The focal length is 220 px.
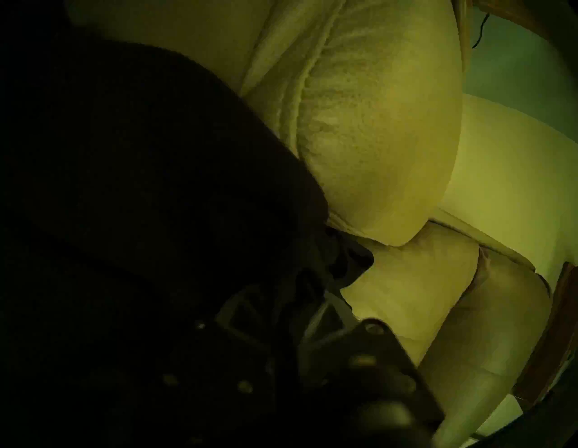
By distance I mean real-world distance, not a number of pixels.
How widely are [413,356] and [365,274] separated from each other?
0.23m

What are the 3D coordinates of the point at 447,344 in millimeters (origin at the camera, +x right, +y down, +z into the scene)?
(363, 276, 434)

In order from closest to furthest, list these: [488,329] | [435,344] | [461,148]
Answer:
[488,329]
[435,344]
[461,148]

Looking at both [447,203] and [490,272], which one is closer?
[490,272]

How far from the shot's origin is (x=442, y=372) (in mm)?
416

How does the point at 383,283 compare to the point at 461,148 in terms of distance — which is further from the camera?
the point at 461,148

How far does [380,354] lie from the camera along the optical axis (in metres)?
0.07

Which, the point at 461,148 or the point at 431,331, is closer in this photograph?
the point at 431,331

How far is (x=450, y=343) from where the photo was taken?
16.84 inches

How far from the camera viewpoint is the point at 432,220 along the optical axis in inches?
18.77

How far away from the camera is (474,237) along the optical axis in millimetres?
458

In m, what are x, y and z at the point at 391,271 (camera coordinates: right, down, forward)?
(0.208, 0.096, 0.424)

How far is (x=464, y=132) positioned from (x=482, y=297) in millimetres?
877

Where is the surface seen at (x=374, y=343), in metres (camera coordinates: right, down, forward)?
(0.031, 0.042, 0.073)

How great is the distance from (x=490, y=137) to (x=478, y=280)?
2.796ft

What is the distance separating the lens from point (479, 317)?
0.40m

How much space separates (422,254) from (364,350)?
1.436 feet

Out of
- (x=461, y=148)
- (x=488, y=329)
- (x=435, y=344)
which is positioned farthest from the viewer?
(x=461, y=148)

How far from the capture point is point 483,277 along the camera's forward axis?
41.2 cm

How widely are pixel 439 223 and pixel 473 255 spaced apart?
0.333 feet

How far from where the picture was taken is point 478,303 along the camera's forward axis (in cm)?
40.7

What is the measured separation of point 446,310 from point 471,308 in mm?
56

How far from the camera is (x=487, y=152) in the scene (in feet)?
2.77
